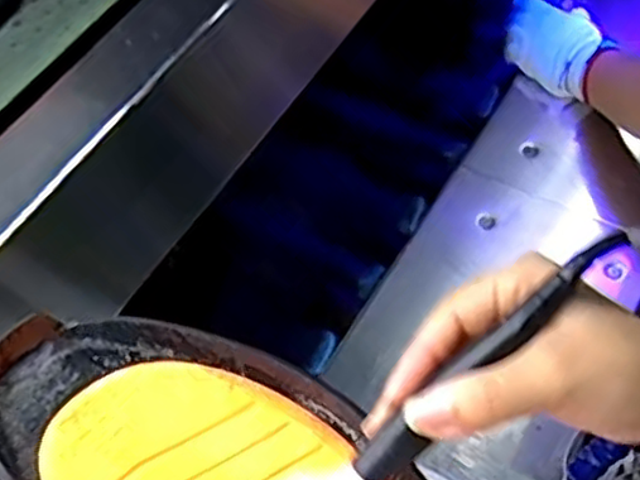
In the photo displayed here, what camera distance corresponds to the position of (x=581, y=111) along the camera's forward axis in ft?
2.878

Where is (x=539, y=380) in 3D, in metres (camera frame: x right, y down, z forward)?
(0.075, 0.048, 0.267)

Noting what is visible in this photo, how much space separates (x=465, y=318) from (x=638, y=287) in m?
0.536

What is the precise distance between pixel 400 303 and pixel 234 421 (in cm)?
48.9

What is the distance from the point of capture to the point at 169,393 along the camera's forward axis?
0.347 metres

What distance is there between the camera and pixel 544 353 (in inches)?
10.75

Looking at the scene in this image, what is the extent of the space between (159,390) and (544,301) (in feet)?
0.535

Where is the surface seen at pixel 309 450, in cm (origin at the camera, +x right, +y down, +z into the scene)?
(-0.3, 8.8, 33.9)

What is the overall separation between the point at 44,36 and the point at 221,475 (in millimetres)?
237

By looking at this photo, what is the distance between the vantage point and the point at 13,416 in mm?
325

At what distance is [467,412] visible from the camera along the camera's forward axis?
0.886 feet

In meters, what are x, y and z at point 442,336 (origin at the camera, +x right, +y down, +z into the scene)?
(0.045, 0.035, 0.291)

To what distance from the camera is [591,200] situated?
0.850 m

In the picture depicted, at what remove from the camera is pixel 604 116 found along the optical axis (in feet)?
2.728

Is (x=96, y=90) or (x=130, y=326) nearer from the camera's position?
(x=130, y=326)

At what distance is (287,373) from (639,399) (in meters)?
0.147

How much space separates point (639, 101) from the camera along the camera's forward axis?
2.515ft

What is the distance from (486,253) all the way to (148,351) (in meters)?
0.523

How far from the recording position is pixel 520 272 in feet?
0.967
